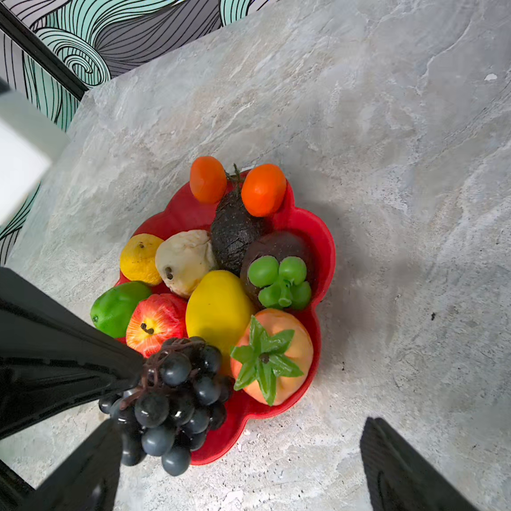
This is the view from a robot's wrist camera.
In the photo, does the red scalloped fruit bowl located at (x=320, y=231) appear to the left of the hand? Nope.
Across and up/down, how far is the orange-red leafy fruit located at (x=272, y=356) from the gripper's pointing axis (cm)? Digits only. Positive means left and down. [-2.2, 4.6]
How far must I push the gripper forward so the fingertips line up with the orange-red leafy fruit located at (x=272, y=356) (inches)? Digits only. 3.3
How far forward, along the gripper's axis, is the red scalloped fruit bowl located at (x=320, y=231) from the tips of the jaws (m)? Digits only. 0.170
